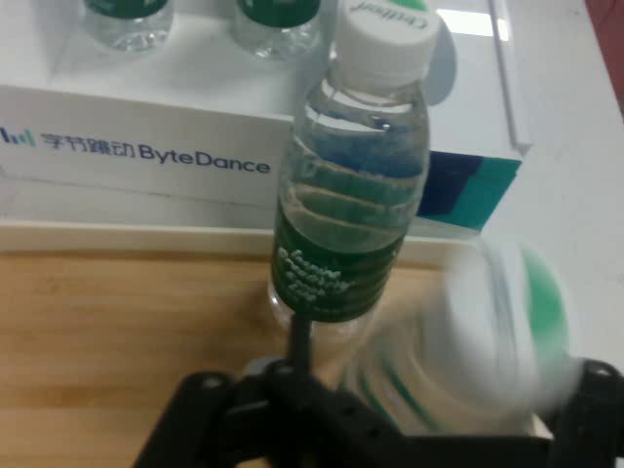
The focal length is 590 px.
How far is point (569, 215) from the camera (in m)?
0.397
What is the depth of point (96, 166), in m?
0.347
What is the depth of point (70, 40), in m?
0.431
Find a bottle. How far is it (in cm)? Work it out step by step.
Position in the image: (127, 24)
Endpoints: (85, 25), (171, 25)
Apparent size = 171 - 85 = 86 px
Physical size ≈ 5.9 cm
Distance from the camera = focal length × physical size / apparent size = 590 × 5.9 / 86 = 40.5 cm
